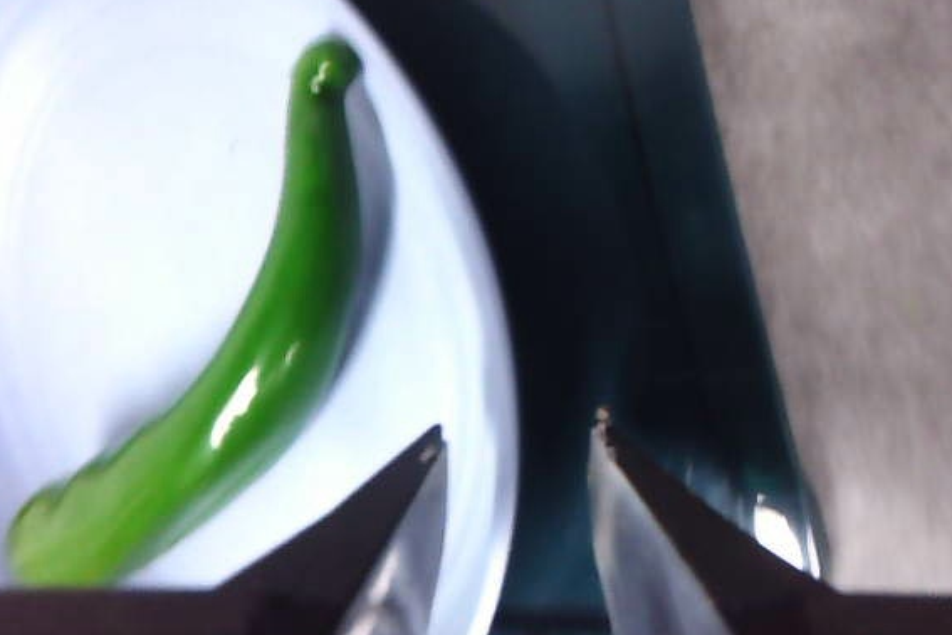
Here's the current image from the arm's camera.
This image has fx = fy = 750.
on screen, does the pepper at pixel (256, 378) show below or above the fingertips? In the image, the pepper at pixel (256, 378) is above the fingertips.
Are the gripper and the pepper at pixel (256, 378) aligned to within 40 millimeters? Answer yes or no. no
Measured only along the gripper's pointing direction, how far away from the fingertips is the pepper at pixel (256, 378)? It's 29 millimeters.
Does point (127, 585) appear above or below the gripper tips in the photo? Point (127, 585) appears below the gripper tips in the photo.
